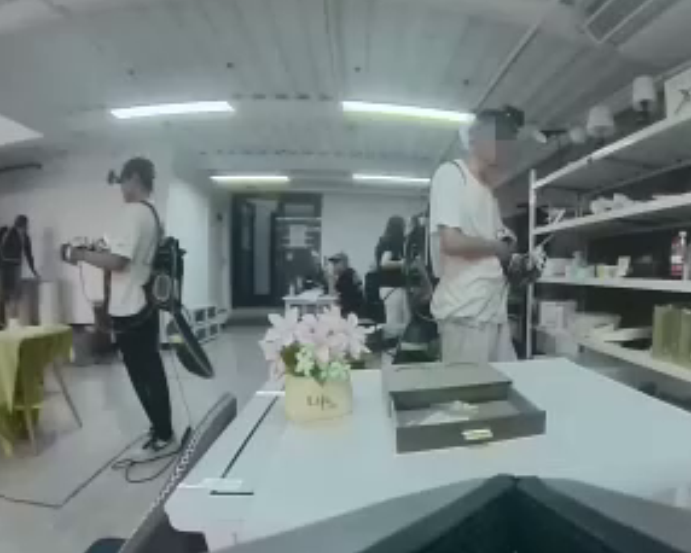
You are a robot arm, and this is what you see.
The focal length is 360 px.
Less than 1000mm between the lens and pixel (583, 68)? no
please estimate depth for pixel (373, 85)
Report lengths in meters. 3.617m
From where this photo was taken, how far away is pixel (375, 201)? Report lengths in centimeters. 570.4cm
